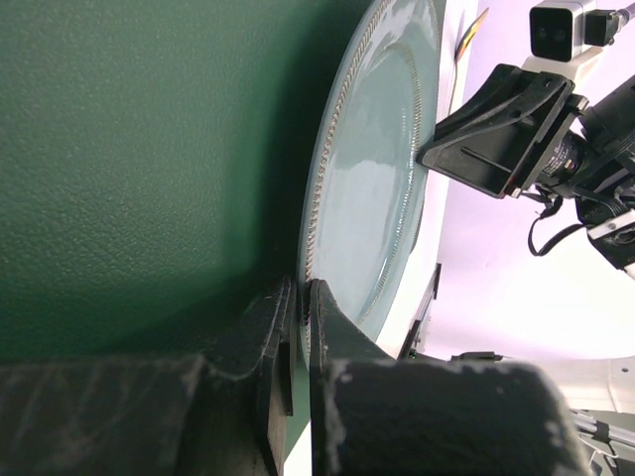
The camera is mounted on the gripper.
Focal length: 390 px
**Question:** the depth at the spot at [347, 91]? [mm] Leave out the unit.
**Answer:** 148

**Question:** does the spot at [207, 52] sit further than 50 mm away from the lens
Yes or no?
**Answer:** Yes.

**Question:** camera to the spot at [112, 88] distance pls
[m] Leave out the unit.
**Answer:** 0.080

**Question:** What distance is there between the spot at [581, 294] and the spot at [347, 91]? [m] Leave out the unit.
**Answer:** 0.814

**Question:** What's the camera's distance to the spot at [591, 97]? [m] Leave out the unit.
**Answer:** 0.634

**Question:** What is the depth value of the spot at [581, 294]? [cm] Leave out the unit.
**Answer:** 76.4

